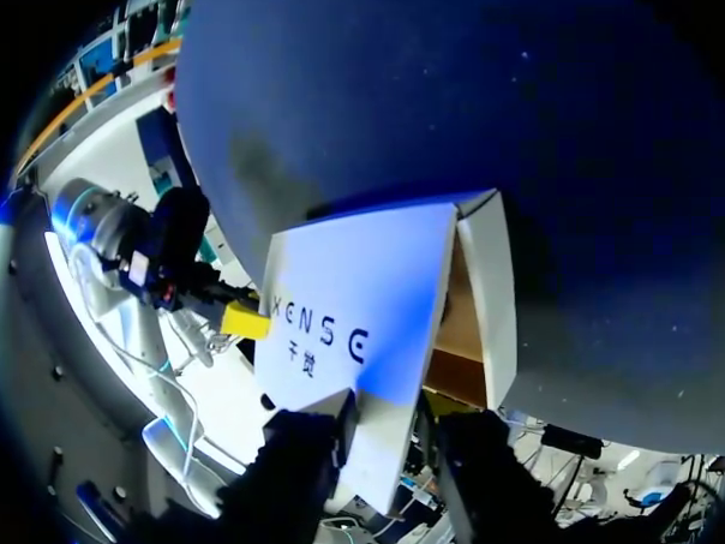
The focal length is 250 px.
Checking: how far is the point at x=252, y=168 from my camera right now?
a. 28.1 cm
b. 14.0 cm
a
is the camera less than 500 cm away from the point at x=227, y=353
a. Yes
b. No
a
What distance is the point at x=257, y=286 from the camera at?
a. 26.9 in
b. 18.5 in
a
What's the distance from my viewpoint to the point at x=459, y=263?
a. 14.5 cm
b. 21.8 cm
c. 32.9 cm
a
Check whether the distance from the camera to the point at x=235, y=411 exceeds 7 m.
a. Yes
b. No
b
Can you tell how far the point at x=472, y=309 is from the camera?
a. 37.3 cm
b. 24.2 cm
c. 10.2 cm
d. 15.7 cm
d
